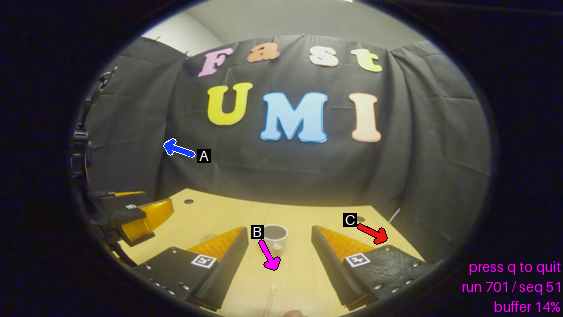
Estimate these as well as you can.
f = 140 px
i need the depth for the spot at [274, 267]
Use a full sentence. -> The distance from the camera to the spot at [274, 267] is 28.7 centimetres.
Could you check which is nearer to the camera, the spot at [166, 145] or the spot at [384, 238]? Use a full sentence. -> Between the spot at [166, 145] and the spot at [384, 238], the one more in the foreground is the spot at [384, 238].
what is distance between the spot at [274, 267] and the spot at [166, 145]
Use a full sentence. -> The direct distance between the spot at [274, 267] and the spot at [166, 145] works out to 109.9 centimetres.
